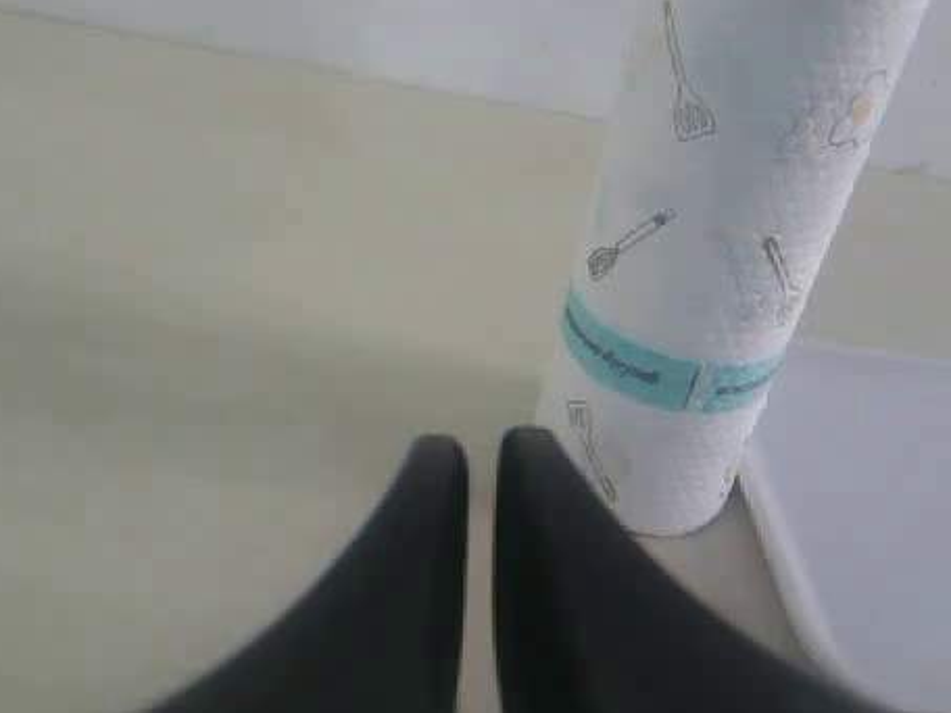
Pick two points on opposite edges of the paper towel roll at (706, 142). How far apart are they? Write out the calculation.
Physical size ~ 7.5 cm
Opposite edges: (617, 106), (846, 200)
Apparent size = sqrt((846 - 617)**2 + (200 - 106)**2) = 248 px
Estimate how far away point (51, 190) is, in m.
0.50
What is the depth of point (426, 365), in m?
0.43
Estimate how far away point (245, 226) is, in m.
0.50
